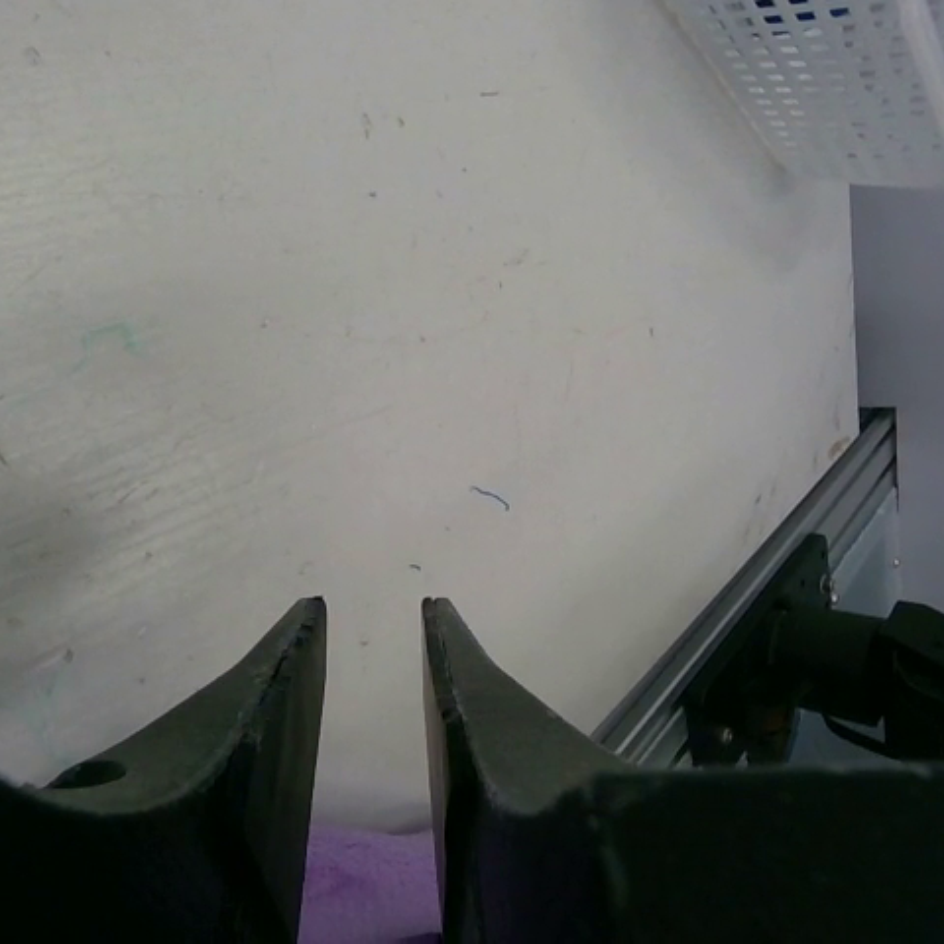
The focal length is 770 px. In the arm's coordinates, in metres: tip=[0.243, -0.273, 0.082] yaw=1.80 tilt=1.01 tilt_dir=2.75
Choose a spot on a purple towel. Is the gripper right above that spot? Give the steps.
Purple towel: pixel (372, 893)
Spot straight below the gripper: (189, 552)
Error right in the picture ≈ 0.059 m
Error up in the picture ≈ -0.118 m
Picture right, in the arm's axes = (cos(yaw), sin(yaw)) = (cos(1.80), sin(1.80)) = (-0.227, 0.974)
Picture up, in the arm's axes = (-sin(yaw), cos(yaw)) = (-0.974, -0.227)
Move = error right × picture right + error up × picture up = 0.059 × (-0.227, 0.974) + (-0.118) × (-0.974, -0.227) = (0.102, 0.084) m
Target = tip + move = (0.243, -0.273) + (0.102, 0.084) = (0.345, -0.189) m
Length of the move = √(0.102² + 0.084²) = 0.132 m
Lined up (within 0.02 m)? 0.132 ≥ 0.02, so no
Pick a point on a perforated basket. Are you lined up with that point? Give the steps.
Perforated basket: pixel (887, 93)
Spot straight below the gripper: (189, 552)
Error right in the picture ≈ 0.291 m
Error up in the picture ≈ 0.179 m
Picture right, in the arm's axes = (cos(yaw), sin(yaw)) = (cos(1.80), sin(1.80)) = (-0.227, 0.974)
Picture up, in the arm's axes = (-sin(yaw), cos(yaw)) = (-0.974, -0.227)
Move = error right × picture right + error up × picture up = 0.291 × (-0.227, 0.974) + 0.179 × (-0.974, -0.227) = (-0.240, 0.243) m
Target = tip + move = (0.243, -0.273) + (-0.240, 0.243) = (0.003, -0.030) m
Length of the move = √((-0.240)² + 0.243²) = 0.342 m
Lined up (within 0.02 m)? 0.342 ≥ 0.02, so no
